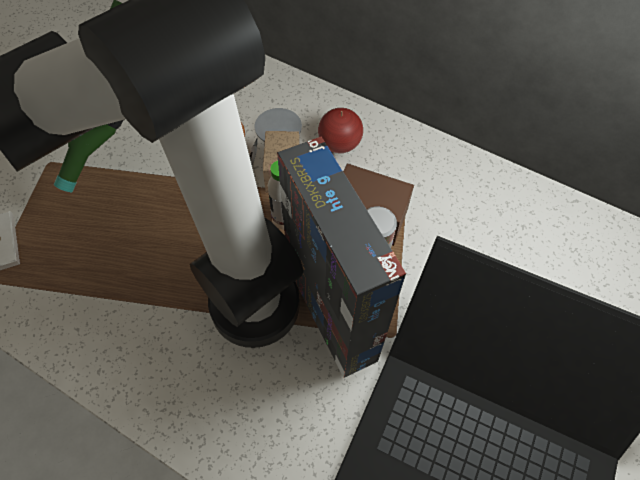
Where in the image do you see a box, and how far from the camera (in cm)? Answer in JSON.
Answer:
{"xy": [338, 256], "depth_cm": 57.1}

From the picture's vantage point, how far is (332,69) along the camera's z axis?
1304 millimetres

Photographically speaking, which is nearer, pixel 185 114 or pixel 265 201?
pixel 185 114

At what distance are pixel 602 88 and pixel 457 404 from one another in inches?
24.58

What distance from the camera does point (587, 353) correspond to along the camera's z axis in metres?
0.693

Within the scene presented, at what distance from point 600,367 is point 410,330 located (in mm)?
244

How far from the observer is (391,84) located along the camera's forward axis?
1.240 metres

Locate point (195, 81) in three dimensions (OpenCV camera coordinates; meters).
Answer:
(-0.099, -0.126, 0.436)

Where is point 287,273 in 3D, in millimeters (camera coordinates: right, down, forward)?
(-43, 44, 726)

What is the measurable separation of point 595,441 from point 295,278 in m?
0.460

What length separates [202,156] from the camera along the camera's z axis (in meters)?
0.514

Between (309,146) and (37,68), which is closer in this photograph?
(37,68)

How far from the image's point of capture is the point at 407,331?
77.8cm

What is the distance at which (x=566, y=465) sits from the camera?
28.75 inches

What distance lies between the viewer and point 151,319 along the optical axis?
844mm

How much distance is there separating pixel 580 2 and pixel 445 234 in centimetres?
43.0

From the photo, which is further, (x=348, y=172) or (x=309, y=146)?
(x=348, y=172)

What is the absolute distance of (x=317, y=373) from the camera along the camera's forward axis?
31.63 inches
